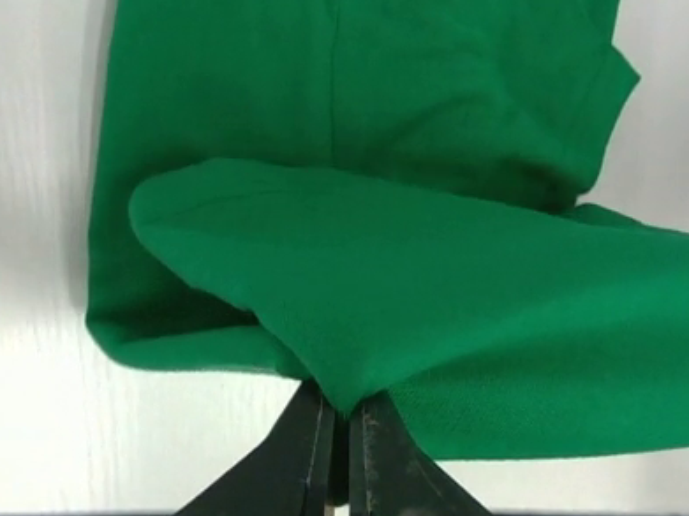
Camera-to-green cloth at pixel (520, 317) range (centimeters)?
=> 16
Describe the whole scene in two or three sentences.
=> A piece of plain green fabric, which looks like a garment, is spread over a whitish surface and runs past the top and right edges of the view. Part of it is folded over, and the dark jaws at the bottom of the view are gripping the fold. Nothing else is lying on the visible part of the surface.
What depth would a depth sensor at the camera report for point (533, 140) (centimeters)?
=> 34
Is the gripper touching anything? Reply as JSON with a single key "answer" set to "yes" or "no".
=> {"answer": "yes"}
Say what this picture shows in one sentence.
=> A dark gripper is pinching a fold of green fabric that lies on a pale surface.
